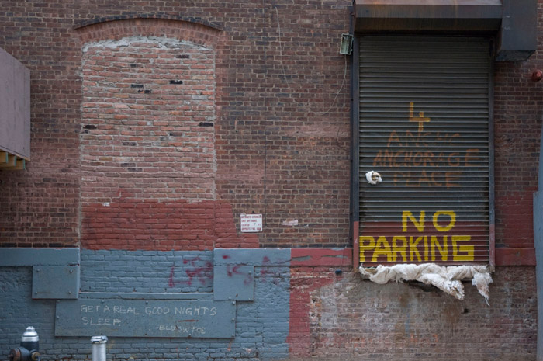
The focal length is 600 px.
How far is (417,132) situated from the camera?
370 inches

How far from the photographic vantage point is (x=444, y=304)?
30.5ft

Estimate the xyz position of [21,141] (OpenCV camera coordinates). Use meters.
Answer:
(-3.65, -0.57, 8.73)

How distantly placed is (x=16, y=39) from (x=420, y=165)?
6.55m

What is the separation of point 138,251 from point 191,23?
363 cm

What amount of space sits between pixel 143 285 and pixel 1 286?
2128 mm

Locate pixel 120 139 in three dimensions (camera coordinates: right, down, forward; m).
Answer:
(-2.33, -0.63, 9.23)

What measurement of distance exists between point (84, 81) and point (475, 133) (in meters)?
6.15

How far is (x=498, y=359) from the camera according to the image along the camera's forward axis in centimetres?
927

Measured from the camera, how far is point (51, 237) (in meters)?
9.15

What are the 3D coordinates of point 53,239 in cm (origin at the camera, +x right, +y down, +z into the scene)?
(-334, 90, 915)

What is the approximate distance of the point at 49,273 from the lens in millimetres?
9039

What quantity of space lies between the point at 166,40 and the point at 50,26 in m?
1.78

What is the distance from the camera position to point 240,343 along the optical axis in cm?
916

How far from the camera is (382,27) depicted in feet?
30.2

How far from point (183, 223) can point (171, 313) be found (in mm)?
1362

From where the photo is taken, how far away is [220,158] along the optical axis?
30.5 feet

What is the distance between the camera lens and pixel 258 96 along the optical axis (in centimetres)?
938
